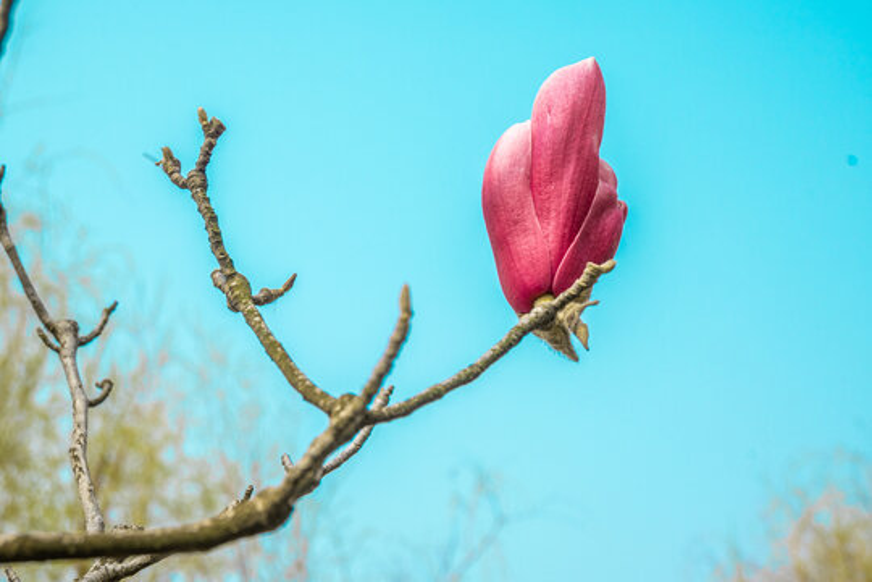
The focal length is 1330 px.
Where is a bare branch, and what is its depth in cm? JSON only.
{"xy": [230, 272], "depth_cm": 47.0}
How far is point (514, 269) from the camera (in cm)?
51.0
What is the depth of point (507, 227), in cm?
50.5
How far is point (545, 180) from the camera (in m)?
0.498
